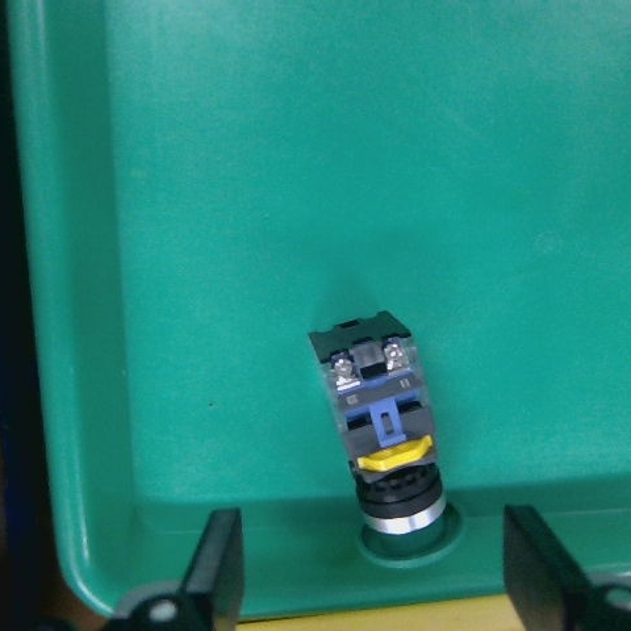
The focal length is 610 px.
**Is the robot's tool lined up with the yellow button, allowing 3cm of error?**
Yes

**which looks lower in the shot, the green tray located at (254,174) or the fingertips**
The fingertips

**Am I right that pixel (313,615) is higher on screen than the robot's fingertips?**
No

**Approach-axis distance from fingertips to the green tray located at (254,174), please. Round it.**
5cm

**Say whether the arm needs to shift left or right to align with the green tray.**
Left

